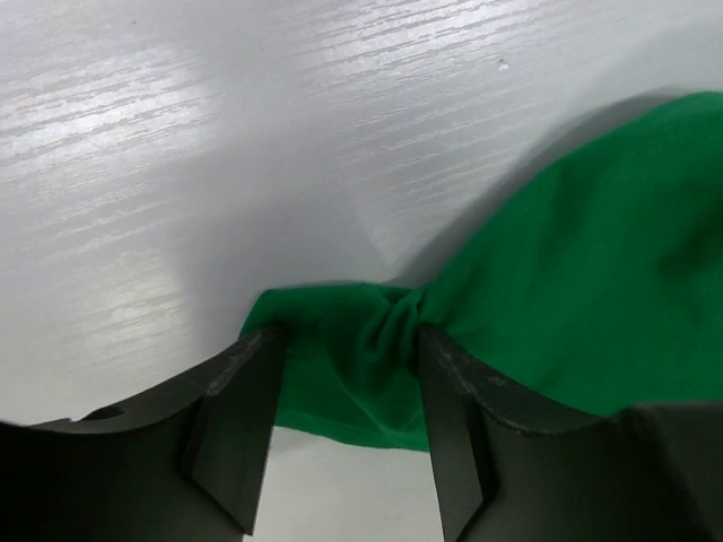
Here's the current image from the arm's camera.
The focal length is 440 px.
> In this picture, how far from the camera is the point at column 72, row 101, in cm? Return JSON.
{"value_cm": 10.7}
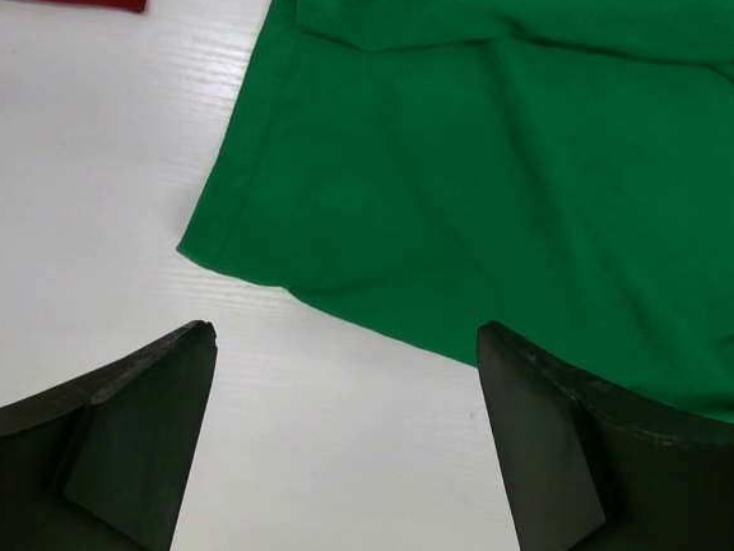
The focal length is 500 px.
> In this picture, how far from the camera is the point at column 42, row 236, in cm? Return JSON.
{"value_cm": 27.0}
